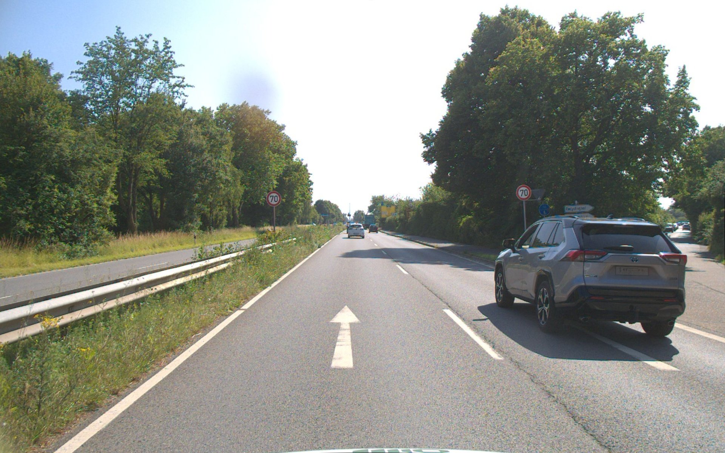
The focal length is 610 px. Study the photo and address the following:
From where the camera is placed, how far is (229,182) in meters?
61.8

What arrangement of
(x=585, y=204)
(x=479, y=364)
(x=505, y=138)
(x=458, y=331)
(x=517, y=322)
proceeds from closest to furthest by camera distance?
(x=479, y=364), (x=458, y=331), (x=517, y=322), (x=585, y=204), (x=505, y=138)

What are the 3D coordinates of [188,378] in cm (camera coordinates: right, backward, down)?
(-184, -625, 152)

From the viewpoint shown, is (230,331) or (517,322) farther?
(517,322)

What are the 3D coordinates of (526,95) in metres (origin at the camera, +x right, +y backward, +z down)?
(9.35, -36.17, -7.22)

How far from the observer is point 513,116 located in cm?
3443

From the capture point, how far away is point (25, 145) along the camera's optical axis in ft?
99.1

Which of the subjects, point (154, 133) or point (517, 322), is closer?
point (517, 322)

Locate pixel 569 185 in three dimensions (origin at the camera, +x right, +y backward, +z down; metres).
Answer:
(10.44, -31.66, -1.86)

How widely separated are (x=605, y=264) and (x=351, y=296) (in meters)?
6.76

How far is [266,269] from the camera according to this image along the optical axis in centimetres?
1454

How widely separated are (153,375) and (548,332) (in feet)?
18.4

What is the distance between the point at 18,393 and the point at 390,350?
14.1ft

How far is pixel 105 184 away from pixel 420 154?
19920 millimetres

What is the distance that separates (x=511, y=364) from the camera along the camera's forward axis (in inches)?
265

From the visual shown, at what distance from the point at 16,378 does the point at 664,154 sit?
34041mm

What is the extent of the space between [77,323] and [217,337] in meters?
2.23

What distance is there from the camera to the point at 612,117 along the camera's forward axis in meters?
29.8

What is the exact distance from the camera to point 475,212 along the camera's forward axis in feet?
156

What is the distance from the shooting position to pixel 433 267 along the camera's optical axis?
22481 mm

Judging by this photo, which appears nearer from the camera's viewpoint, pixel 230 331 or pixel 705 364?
pixel 705 364

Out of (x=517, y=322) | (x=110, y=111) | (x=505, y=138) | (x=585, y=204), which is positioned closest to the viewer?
(x=517, y=322)

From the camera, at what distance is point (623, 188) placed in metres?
32.1
